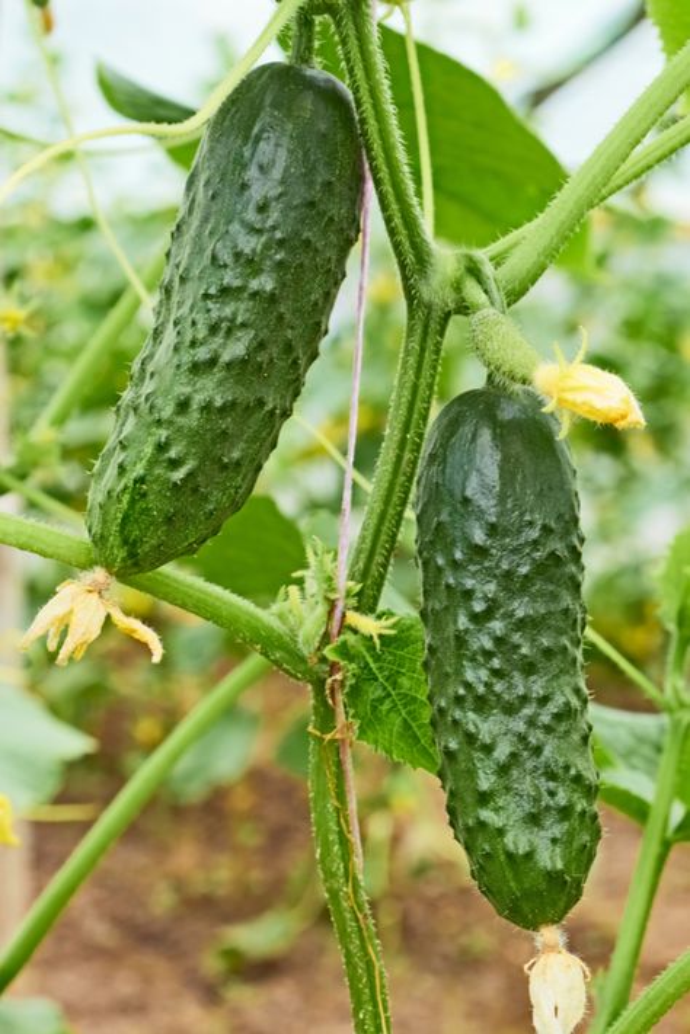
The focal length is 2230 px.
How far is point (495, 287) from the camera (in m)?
0.44
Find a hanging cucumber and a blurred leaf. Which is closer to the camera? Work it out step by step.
Hanging cucumber: pixel (508, 649), depth ≈ 42.6 cm
Blurred leaf: pixel (469, 149), depth ≈ 65.0 cm
Comparison: 42.6 < 65.0
Answer: hanging cucumber
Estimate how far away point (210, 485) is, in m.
0.43
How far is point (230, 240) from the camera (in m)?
0.44
